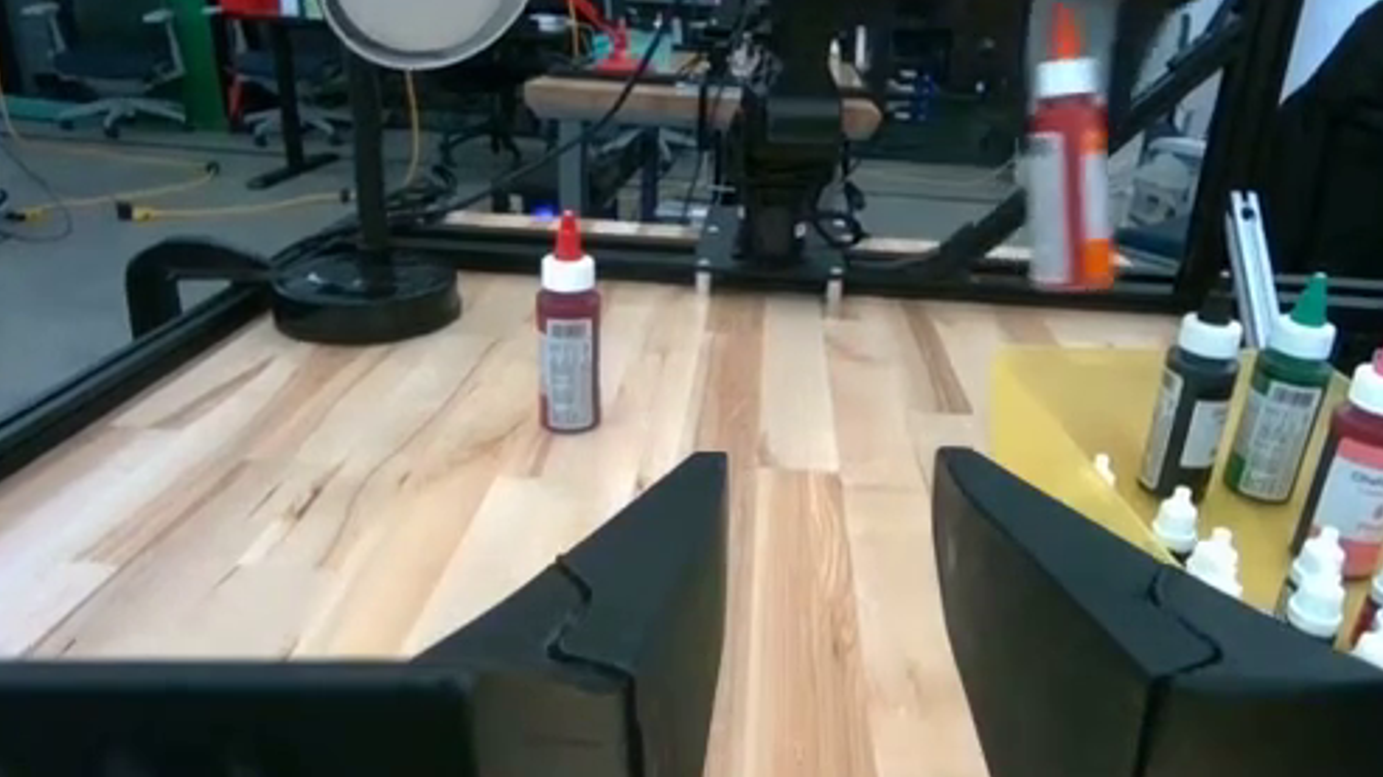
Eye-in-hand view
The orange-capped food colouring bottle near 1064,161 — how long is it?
11.8 centimeters.

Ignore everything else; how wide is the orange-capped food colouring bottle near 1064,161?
3.2 centimeters.

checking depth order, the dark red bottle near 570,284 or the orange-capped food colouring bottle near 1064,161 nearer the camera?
The orange-capped food colouring bottle.

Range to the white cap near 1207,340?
45.0 centimeters.

